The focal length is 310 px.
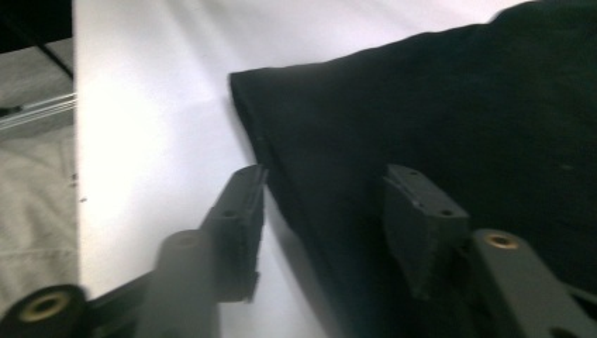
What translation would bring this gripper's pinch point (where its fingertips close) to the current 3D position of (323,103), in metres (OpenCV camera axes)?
(0.003, -0.037, 0.032)

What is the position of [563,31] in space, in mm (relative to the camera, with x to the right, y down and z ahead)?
(155, -80, 177)

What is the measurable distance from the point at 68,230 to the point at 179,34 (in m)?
0.180

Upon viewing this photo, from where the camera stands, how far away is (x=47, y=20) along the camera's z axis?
44.47 inches

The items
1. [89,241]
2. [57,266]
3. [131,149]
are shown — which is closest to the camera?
[89,241]

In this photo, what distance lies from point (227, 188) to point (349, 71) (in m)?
0.108

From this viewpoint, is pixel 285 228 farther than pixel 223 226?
Yes

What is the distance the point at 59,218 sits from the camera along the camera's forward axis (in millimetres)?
246

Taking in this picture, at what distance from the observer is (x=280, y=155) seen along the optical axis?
118mm

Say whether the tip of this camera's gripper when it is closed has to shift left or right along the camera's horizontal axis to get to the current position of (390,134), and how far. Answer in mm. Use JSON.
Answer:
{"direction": "right", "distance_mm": 30}

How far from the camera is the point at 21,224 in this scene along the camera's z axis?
0.779 feet

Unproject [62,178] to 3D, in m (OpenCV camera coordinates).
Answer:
(-0.203, 0.008, 0.262)

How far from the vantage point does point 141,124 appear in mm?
153

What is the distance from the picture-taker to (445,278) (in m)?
0.071

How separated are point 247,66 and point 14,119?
1.401m

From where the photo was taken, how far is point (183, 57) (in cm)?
18.6

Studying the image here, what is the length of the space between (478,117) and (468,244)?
0.278 ft

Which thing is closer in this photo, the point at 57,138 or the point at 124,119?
the point at 124,119

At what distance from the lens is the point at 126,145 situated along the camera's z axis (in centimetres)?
14.5

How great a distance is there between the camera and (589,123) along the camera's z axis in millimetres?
132

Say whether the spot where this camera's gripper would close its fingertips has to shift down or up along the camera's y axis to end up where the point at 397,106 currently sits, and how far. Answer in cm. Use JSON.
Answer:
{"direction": "up", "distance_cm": 3.6}

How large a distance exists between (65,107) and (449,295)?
57.53 inches

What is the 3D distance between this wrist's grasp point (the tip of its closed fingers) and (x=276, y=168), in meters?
0.019

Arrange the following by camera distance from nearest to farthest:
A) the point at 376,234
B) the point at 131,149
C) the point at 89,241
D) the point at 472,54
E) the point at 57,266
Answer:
the point at 376,234 → the point at 89,241 → the point at 131,149 → the point at 472,54 → the point at 57,266

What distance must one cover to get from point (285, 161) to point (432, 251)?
0.062 m

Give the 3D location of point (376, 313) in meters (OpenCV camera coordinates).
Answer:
(0.022, 0.040, 0.084)
